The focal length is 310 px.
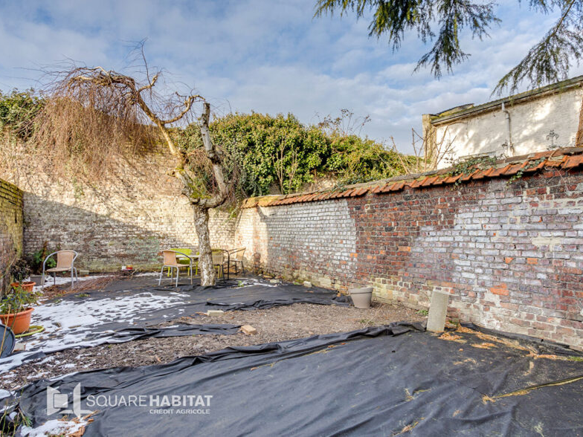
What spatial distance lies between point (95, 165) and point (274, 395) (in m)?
8.66

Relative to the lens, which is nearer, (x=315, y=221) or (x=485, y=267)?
(x=485, y=267)

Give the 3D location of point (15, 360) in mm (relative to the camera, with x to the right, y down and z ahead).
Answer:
(-2682, 1382, 3131)

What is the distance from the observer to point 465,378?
2483 millimetres

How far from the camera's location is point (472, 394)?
224 centimetres

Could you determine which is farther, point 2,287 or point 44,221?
point 44,221

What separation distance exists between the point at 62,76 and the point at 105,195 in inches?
151

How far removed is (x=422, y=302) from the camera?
4.51 metres

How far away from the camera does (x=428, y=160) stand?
945 cm

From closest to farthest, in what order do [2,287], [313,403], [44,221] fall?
1. [313,403]
2. [2,287]
3. [44,221]

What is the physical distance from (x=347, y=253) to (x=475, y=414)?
4.09 m

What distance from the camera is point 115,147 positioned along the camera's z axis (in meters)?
7.14

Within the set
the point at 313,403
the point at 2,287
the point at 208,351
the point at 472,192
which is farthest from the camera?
the point at 2,287

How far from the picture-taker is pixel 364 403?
215cm

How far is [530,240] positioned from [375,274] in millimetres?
2466

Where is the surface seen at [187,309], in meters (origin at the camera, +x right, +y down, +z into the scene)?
(-1.73, 1.51, 5.23)

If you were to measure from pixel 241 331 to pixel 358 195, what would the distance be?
3152 millimetres

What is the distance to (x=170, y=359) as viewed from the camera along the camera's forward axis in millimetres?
3104

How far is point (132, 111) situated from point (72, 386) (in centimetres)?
594

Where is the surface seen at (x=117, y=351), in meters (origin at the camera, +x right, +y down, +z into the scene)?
(-1.84, 1.41, 3.35)

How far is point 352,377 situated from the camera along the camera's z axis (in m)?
2.56

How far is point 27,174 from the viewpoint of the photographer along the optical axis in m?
8.40

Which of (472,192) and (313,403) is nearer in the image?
(313,403)
